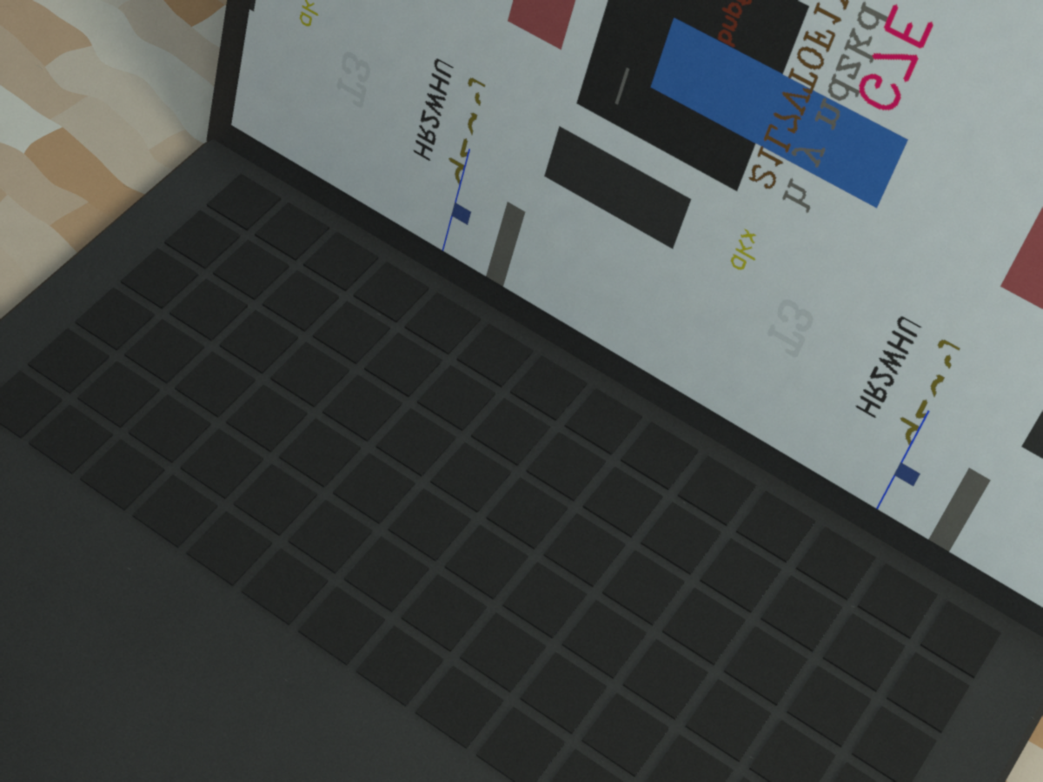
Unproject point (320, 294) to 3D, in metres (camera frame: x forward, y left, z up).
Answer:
(0.498, 0.060, 0.029)

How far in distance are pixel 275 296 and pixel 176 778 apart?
0.150m

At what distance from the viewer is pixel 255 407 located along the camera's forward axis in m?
0.473

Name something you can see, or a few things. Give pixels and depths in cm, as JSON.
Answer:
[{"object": "laptop", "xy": [548, 407], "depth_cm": 48.0}]

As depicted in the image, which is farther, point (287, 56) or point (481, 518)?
point (287, 56)

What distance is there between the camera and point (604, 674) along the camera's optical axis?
0.434 meters

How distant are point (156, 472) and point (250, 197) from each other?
0.102 m

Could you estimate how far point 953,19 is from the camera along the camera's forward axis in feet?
1.266

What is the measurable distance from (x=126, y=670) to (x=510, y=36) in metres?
0.194

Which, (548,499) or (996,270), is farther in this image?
(548,499)

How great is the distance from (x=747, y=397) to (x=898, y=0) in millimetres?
121

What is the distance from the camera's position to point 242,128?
522mm

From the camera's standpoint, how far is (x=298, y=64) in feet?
1.633

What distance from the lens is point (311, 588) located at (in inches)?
17.40

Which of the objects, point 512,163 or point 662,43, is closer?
point 662,43

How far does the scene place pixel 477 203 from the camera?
1.591ft

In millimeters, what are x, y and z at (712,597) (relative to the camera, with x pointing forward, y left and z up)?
(449, -51, -55)

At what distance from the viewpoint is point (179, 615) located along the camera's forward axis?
0.436 meters
